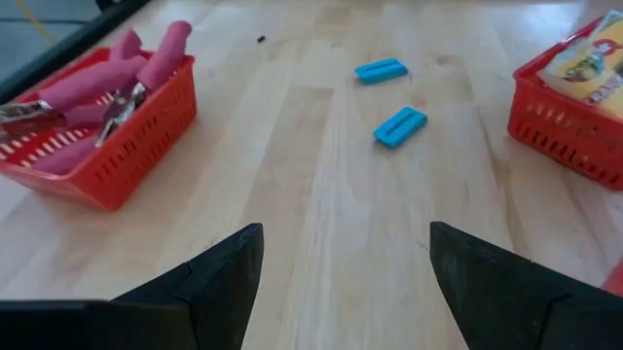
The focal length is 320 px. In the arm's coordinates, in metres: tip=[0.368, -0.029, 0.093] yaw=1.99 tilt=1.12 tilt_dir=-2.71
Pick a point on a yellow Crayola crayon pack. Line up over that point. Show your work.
Yellow Crayola crayon pack: at (582, 73)
Going straight down, the gripper lands at: (339, 328)
Offset right in the image ≈ 0.162 m
Offset up in the image ≈ 0.126 m
Image right, in the arm's axes = (cos(yaw), sin(yaw)) = (cos(1.99), sin(1.99)) = (-0.407, 0.913)
Image up, in the arm's axes = (-sin(yaw), cos(yaw)) = (-0.913, -0.407)
Move = offset right × image right + offset up × image up = 0.162 × (-0.407, 0.913) + 0.126 × (-0.913, -0.407) = (-0.181, 0.097) m
New position = tip + move = (0.368, -0.029) + (-0.181, 0.097) = (0.187, 0.068) m
Distance to move = √((-0.181)² + 0.097²) = 0.205 m
Lined up to begin with (within 0.02 m)? 0.205 ≥ 0.02, so no
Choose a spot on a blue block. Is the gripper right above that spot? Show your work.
Blue block: at (407, 122)
Going straight down, the gripper lands at: (339, 328)
Offset right in the image ≈ 0.067 m
Offset up in the image ≈ 0.164 m
Image right, in the arm's axes = (cos(yaw), sin(yaw)) = (cos(1.99), sin(1.99)) = (-0.407, 0.913)
Image up, in the arm's axes = (-sin(yaw), cos(yaw)) = (-0.913, -0.407)
Move = offset right × image right + offset up × image up = 0.067 × (-0.407, 0.913) + 0.164 × (-0.913, -0.407) = (-0.177, -0.006) m
New position = tip + move = (0.368, -0.029) + (-0.177, -0.006) = (0.191, -0.035) m
Distance to move = √((-0.177)² + (-0.006)²) = 0.177 m
Lined up (within 0.02 m)? 0.177 ≥ 0.02, so no
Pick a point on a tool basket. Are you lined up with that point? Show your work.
Tool basket: at (100, 184)
Going straight down, the gripper lands at: (339, 328)
Offset right in the image ≈ -0.163 m
Offset up in the image ≈ 0.087 m
Image right, in the arm's axes = (cos(yaw), sin(yaw)) = (cos(1.99), sin(1.99)) = (-0.407, 0.913)
Image up, in the arm's axes = (-sin(yaw), cos(yaw)) = (-0.913, -0.407)
Move = offset right × image right + offset up × image up = -0.163 × (-0.407, 0.913) + 0.087 × (-0.913, -0.407) = (-0.013, -0.184) m
New position = tip + move = (0.368, -0.029) + (-0.013, -0.184) = (0.355, -0.213) m
Distance to move = √((-0.013)² + (-0.184)²) = 0.184 m
Lined up (within 0.02 m)? 0.184 ≥ 0.02, so no
